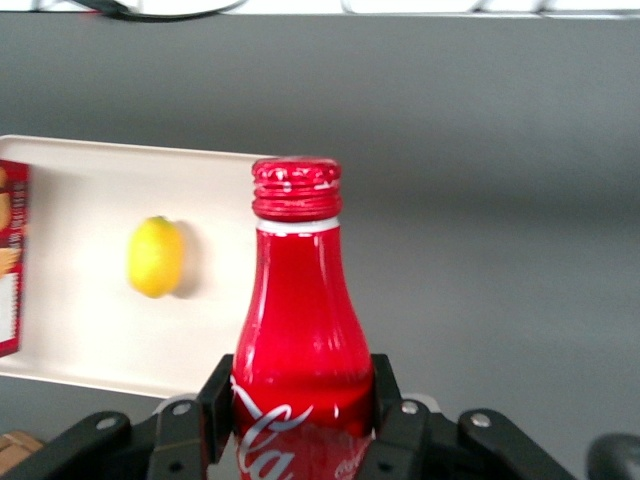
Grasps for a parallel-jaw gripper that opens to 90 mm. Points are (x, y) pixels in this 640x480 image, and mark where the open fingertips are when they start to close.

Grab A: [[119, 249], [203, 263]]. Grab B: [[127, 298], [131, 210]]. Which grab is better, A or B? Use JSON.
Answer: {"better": "A", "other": "slips"}

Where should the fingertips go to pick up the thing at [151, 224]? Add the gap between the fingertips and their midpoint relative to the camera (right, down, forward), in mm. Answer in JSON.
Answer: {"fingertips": [[121, 257], [201, 257]], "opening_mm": 84, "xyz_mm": [-164, 17, 386]}

